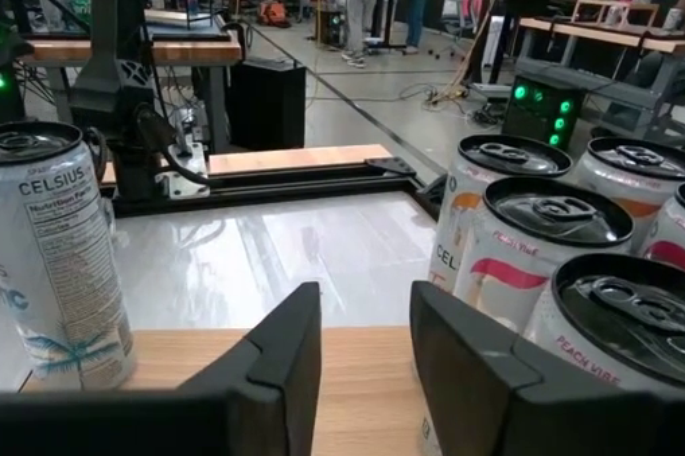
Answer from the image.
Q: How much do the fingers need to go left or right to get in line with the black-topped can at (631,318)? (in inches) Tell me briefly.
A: Maybe 2.9 inches right.
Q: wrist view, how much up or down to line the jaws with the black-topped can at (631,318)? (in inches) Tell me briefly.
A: Approximately 0.3 inches down.
